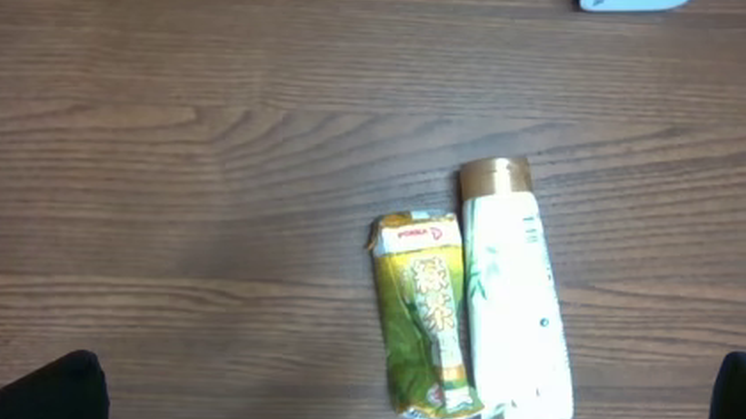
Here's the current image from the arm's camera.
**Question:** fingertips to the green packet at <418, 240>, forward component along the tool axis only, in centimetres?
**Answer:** 24.8 centimetres

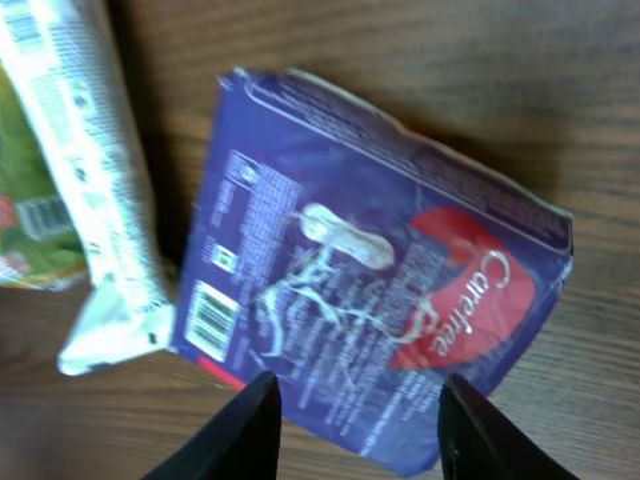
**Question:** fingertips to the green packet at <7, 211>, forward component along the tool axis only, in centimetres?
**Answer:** 11.7 centimetres

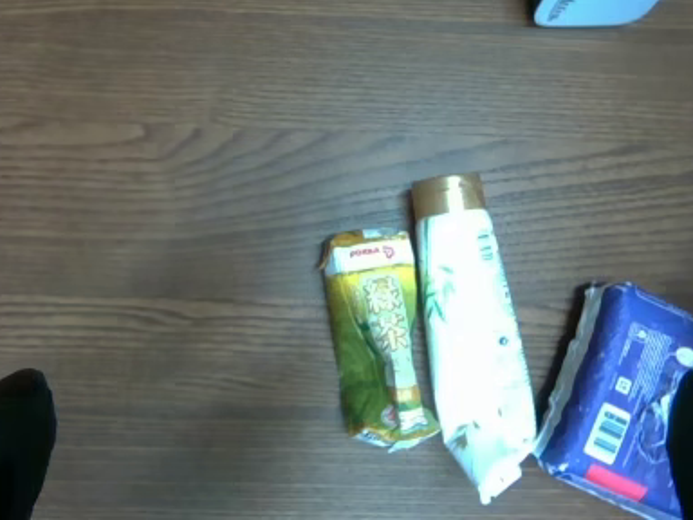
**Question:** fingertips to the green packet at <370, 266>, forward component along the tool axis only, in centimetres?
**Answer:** 24.3 centimetres

